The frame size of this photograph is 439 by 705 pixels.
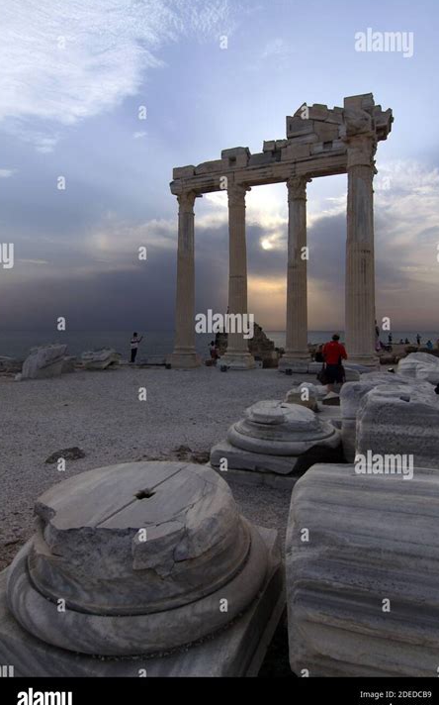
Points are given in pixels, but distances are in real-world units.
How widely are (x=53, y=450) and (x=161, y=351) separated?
6770cm

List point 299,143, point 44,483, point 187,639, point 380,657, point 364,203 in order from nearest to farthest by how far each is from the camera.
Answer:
1. point 380,657
2. point 187,639
3. point 44,483
4. point 364,203
5. point 299,143

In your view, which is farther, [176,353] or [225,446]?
[176,353]

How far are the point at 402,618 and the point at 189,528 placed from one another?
3.63 ft

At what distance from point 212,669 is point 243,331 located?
57.9 ft

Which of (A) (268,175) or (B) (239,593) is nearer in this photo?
(B) (239,593)

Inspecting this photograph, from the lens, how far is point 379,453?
3.32m

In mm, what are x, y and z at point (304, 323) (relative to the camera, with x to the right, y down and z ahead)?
(4062, -1403, 18799)

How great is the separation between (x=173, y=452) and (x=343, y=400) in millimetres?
2707

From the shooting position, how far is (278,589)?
106 inches

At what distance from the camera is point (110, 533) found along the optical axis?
215 centimetres

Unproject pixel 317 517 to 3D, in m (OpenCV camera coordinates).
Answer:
(0.51, 0.86, 2.06)

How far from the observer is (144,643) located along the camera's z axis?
195 cm

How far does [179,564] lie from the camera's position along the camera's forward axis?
83.5 inches

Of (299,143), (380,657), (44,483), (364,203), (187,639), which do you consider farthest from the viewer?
(299,143)

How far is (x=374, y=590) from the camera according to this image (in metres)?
1.74

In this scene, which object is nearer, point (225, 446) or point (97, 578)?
point (97, 578)

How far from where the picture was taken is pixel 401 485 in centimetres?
227

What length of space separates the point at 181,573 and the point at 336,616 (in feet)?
2.67

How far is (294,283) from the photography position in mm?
18572

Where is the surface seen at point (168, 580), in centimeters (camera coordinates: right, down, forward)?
(-27, 121, 210)

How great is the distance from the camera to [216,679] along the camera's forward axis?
1.86 meters

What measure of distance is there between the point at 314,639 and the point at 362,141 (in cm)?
1663
